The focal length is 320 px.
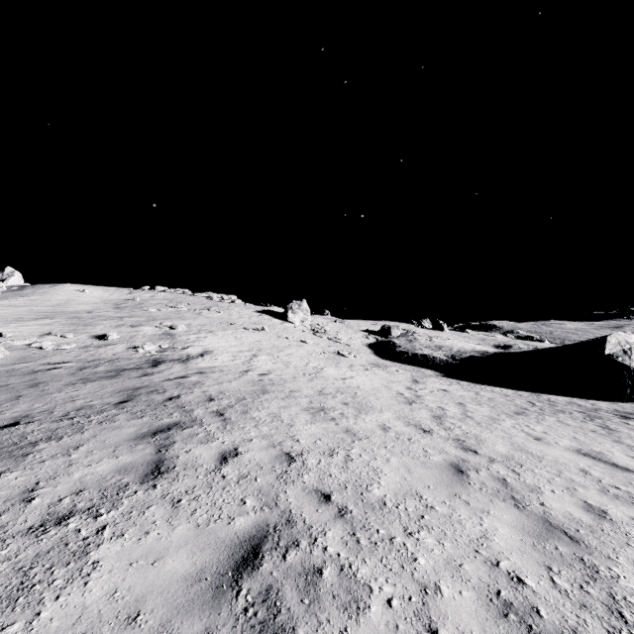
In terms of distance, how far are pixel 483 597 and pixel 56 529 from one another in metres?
4.57

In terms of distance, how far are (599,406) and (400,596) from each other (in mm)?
22982

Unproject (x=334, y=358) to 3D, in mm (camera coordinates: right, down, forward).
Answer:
(1338, 3173, 24469)

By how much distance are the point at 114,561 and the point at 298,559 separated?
1861mm

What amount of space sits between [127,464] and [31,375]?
31.6ft

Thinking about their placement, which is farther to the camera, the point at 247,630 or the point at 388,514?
the point at 388,514

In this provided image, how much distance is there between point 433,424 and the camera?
886 centimetres

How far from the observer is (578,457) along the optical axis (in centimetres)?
717

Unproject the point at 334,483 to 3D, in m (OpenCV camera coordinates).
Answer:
(0.27, 2.57, 4.89)

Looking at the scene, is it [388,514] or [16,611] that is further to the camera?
[388,514]

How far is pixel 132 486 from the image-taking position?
452cm

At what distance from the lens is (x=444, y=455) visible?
6574mm

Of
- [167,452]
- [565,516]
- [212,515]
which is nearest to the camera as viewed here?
[212,515]

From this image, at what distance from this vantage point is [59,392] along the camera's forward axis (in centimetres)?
922

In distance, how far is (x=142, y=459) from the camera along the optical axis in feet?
17.5

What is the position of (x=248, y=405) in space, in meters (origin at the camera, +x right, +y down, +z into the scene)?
(-1.92, 2.47, 8.82)

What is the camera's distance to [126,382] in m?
10.8

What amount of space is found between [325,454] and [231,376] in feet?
25.2

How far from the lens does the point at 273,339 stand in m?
27.2

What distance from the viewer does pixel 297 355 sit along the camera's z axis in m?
22.8

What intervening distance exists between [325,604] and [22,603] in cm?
260

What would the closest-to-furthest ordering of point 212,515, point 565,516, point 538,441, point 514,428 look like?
point 212,515 → point 565,516 → point 538,441 → point 514,428

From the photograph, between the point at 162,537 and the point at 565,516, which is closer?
the point at 162,537
